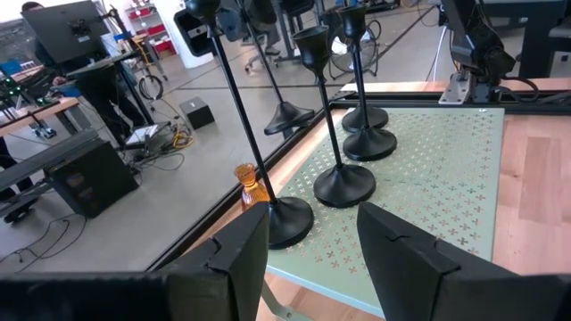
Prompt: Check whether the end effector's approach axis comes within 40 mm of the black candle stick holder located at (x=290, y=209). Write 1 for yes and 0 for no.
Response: 0

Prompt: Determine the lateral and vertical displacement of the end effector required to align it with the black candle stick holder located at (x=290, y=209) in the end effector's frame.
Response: 8 mm left; 88 mm down

